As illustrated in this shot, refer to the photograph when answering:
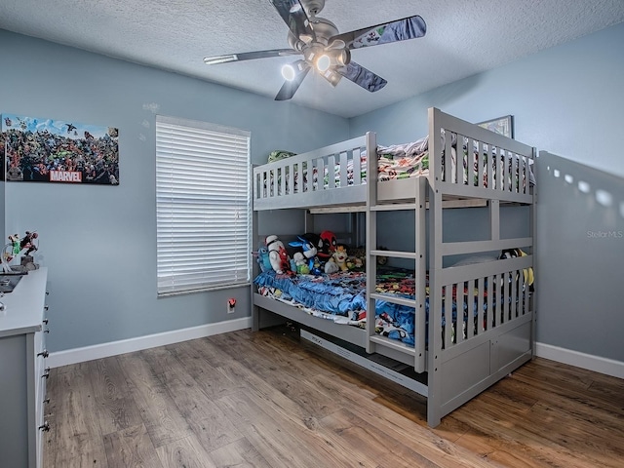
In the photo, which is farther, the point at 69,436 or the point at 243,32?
the point at 243,32

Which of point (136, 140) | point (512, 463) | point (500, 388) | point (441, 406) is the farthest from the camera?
point (136, 140)

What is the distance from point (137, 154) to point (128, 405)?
1963 mm

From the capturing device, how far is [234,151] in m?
3.41

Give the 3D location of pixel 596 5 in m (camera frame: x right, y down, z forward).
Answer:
(1.75, -1.41, 2.05)

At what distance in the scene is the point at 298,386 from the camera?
2.26 m

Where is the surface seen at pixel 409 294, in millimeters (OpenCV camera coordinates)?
(619, 385, 2094)

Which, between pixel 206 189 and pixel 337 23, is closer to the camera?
pixel 337 23

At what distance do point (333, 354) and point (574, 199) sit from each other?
87.7 inches

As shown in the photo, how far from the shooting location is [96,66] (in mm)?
2652

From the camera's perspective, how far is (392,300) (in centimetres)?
191

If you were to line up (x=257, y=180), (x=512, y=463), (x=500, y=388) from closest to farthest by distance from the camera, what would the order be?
(x=512, y=463) < (x=500, y=388) < (x=257, y=180)

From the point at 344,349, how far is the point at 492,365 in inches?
39.1

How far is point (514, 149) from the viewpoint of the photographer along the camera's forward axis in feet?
7.94

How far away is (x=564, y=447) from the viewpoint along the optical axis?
5.32 ft

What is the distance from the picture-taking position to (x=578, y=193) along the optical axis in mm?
2477

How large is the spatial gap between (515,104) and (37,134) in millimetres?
3755

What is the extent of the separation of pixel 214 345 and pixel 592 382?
9.50 feet

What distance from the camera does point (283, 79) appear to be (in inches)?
124

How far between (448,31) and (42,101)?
3000mm

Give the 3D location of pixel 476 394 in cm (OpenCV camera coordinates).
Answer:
(104, 101, 209)

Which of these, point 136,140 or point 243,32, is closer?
point 243,32

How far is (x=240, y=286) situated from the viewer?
3.46m
